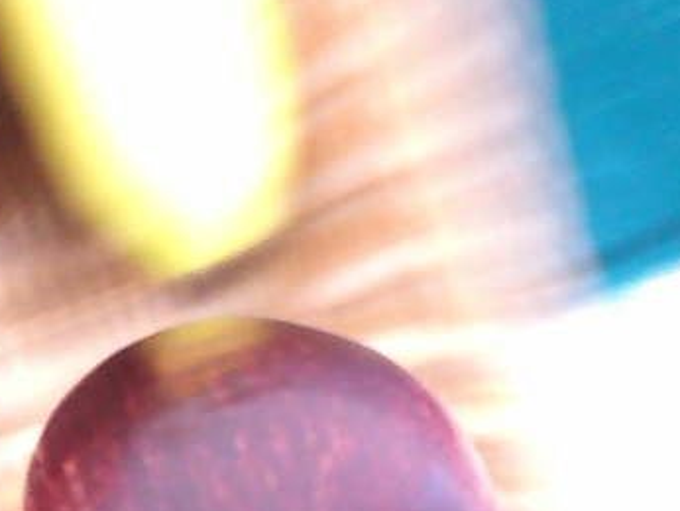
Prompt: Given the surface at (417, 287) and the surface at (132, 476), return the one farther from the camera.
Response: The surface at (417, 287)

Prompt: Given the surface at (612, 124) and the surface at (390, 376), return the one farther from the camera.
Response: The surface at (612, 124)

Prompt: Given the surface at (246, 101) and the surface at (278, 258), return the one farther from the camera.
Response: The surface at (278, 258)

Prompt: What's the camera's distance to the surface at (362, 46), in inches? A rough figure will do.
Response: About 7 inches

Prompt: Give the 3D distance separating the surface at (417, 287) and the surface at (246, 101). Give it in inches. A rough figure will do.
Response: About 2 inches

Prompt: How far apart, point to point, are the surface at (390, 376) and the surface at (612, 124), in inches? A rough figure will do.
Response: About 7 inches

